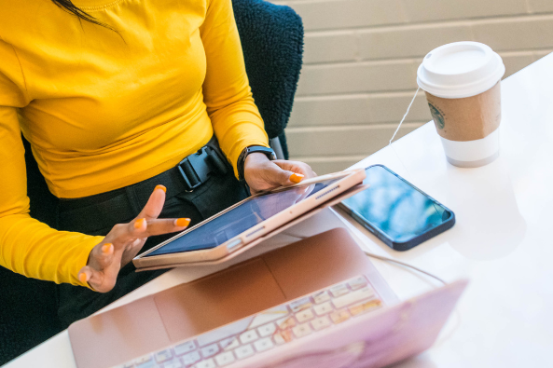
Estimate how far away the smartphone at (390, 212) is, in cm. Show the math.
Edge pixels: (365, 168), (451, 227)
Actual span parallel to the image plane: about 12.2 cm
Apparent span = sqrt((451 - 365)^2 + (227 - 168)^2) = 104 px
Focal length: about 760 px
Depth = focal length * actual span / apparent span = 760 * 12.2 / 104 = 89.2 cm
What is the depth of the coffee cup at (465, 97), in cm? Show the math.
Edge pixels: (460, 41), (460, 166)
Actual span parallel to the image plane: about 15.2 cm
Apparent span = 166 - 41 = 125 px
Depth = focal length * actual span / apparent span = 760 * 15.2 / 125 = 92.4 cm
